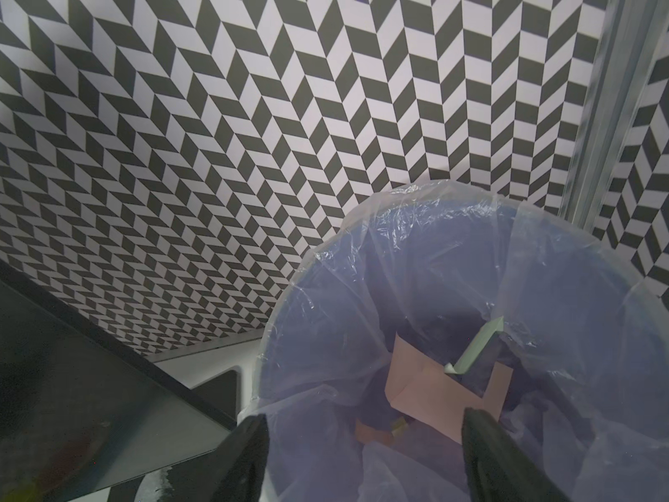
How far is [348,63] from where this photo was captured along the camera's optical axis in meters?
0.275

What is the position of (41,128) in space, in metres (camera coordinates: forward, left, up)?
(0.309, 0.315, 0.122)

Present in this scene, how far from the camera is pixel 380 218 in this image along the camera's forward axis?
0.249 m

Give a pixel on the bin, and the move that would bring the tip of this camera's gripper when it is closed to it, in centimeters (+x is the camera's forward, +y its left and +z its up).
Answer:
(574, 278), offset (8.6, -15.4, 3.7)

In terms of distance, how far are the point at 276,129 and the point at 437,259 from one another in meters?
0.217

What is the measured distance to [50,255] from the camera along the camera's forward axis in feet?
1.438

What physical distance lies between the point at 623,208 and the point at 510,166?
134 mm

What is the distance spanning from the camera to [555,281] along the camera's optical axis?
195 mm

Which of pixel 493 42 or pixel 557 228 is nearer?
pixel 557 228

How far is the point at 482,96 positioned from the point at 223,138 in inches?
11.18

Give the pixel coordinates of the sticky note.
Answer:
(476, 348)

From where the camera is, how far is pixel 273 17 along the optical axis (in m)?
0.250

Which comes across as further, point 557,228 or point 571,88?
point 571,88

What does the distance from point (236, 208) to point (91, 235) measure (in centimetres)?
22.6

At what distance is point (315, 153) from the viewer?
0.338 meters

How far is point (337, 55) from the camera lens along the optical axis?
0.887ft

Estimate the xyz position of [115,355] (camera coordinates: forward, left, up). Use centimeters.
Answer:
(18.0, 14.1, -6.3)

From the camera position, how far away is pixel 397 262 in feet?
0.923

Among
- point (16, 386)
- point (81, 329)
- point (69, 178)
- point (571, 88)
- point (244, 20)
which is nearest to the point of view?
point (81, 329)
